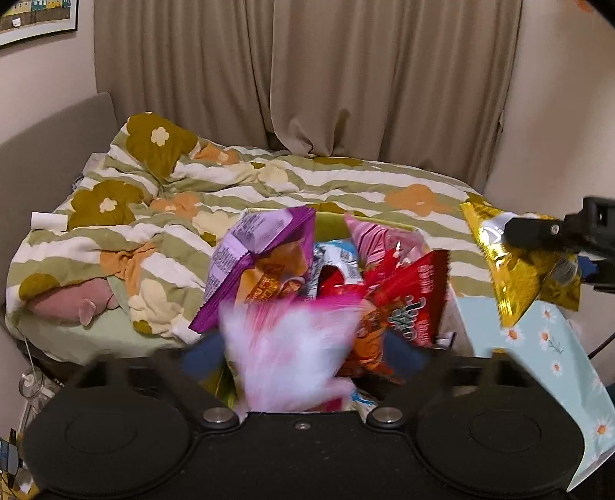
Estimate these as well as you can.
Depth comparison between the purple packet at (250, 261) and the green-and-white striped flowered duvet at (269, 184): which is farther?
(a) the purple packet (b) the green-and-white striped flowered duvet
b
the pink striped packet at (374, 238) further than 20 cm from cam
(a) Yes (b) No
a
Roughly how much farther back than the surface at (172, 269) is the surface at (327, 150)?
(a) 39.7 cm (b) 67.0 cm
b
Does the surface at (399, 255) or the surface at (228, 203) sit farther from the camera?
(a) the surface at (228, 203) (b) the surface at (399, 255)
a
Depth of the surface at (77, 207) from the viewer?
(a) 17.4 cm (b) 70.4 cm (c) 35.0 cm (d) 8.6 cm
b
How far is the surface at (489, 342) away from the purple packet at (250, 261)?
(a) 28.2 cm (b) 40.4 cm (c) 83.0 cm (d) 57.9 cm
b
